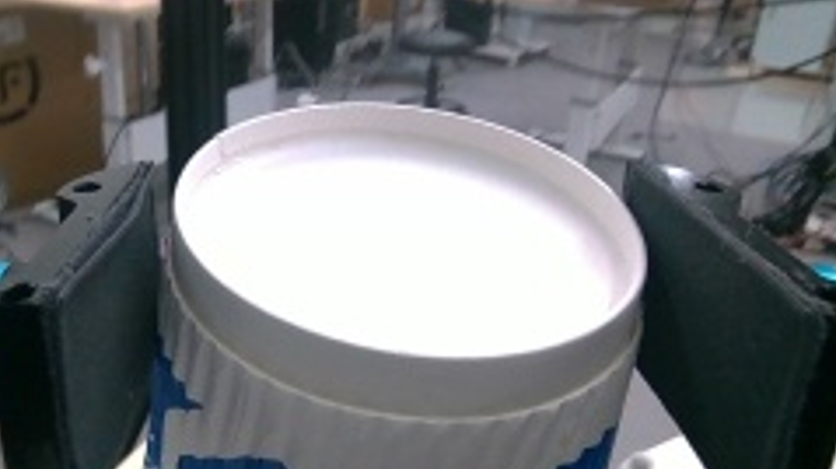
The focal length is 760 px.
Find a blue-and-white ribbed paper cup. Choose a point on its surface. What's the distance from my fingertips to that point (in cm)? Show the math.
Where the fingertips would meet: pixel (387, 259), depth ≈ 11.4 cm
Blue-and-white ribbed paper cup: pixel (400, 320), depth ≈ 7.9 cm
Forward = object depth - fingertip depth = 7.9 - 11.4 = -3.5 cm
Right of the fingertips ≈ -0.1 cm
Down from the fingertips ≈ 0.4 cm
Total distance = √(forward² + right² + down²) = √((-3.5)² + (-0.1)² + 0.4²) = 3.5 cm
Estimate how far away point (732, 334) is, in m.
0.080
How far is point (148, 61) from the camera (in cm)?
224.9
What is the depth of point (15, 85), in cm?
237.9
